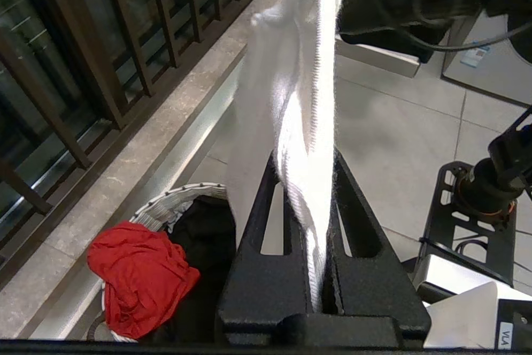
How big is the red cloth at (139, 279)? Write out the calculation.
Real size: about 21.8 cm
Edges: (105, 230), (167, 319)
Size in pixels = sqrt((167 - 105)^2 + (319 - 230)^2) = 108 px
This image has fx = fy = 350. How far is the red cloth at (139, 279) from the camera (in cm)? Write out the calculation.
Depth = focal length * real size / size in pixels = 350 * 21.8 / 108 = 70.6 cm
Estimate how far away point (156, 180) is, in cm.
100.1
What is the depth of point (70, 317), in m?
0.819
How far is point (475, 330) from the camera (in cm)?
36.0
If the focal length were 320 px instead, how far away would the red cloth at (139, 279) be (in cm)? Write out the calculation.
Depth = focal length * real size / size in pixels = 320 * 21.8 / 108 = 64.6 cm
